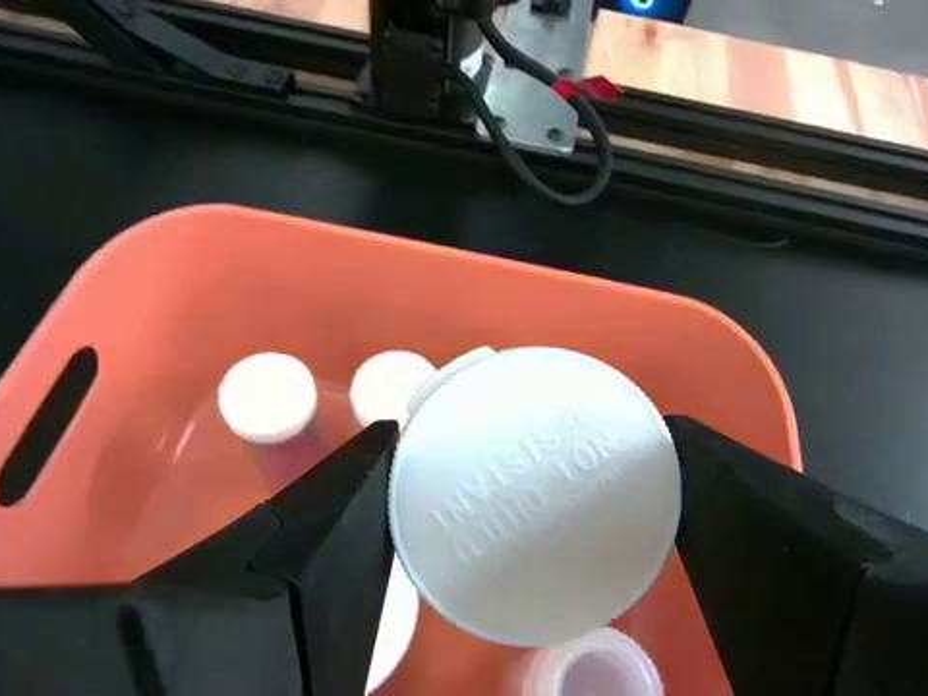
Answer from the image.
(1) What's the distance to the small bottle seen at (x=600, y=664) from the camera position, in inches? Round it.
Solution: 6
(2) The orange bin seen at (x=223, y=283) vs the white cap seen at (x=536, y=470), which is nearer the lens?
Solution: white cap
(3) How far from the orange bin seen at (x=223, y=283) is the white cap seen at (x=536, y=470), in inches? Round it.
Solution: 6
